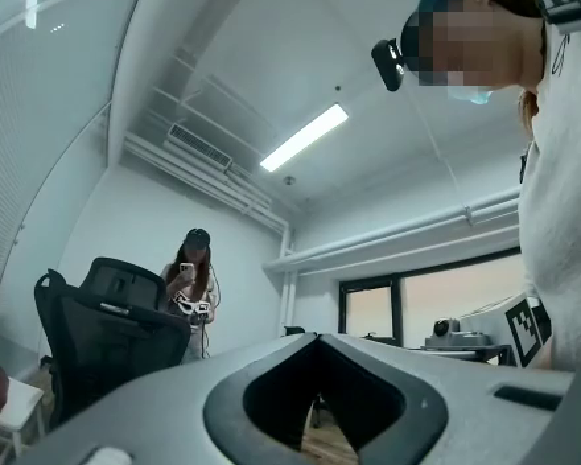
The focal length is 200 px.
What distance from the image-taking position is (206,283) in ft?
4.200

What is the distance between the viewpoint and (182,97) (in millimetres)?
2239

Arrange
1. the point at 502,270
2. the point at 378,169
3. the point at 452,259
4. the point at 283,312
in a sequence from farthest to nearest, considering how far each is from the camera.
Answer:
the point at 283,312, the point at 378,169, the point at 452,259, the point at 502,270

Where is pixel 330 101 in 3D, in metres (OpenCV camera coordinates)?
(0.444, -1.585, 2.107)

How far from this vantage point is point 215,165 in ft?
8.758

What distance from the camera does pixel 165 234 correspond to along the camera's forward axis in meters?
2.544

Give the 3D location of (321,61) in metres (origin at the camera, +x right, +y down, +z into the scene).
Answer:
(0.272, -1.818, 1.715)

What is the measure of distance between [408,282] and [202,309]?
2343mm

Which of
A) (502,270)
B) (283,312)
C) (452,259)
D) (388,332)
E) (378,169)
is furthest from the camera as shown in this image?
(283,312)

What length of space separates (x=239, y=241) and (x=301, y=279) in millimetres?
1273

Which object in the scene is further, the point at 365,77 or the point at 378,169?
the point at 378,169

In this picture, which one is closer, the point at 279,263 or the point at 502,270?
the point at 502,270

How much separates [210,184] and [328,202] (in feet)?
6.550

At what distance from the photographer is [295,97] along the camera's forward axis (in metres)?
2.141

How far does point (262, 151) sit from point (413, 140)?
221.5 centimetres

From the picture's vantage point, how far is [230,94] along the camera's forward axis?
2.205 metres

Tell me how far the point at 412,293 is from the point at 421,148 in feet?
6.630

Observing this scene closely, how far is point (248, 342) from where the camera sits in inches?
111.60

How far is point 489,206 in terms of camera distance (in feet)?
4.101

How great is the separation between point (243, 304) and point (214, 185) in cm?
184.5

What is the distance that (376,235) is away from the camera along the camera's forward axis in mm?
2027

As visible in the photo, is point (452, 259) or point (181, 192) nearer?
point (452, 259)

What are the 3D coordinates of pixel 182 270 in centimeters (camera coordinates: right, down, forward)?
(-59.7, 20.4, 104.6)
